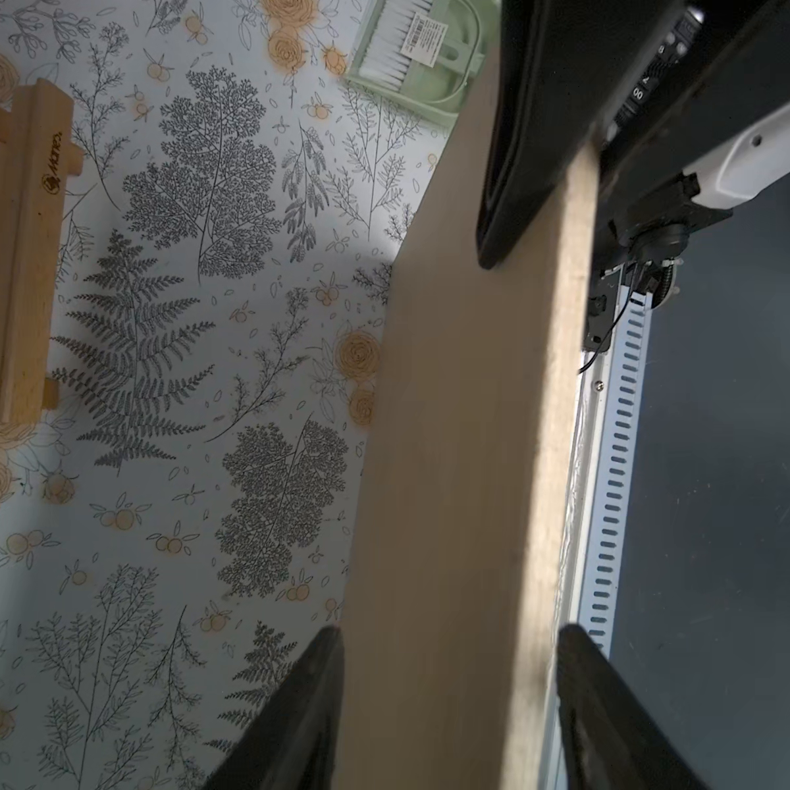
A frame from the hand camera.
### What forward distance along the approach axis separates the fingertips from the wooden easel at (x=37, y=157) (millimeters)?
232 millimeters.

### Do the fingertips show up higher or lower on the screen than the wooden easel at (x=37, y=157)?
Lower.

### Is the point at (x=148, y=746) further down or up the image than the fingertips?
Down.

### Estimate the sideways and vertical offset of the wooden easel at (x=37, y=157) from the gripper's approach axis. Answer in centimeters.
Left by 24.3 centimeters, up by 8.6 centimeters.

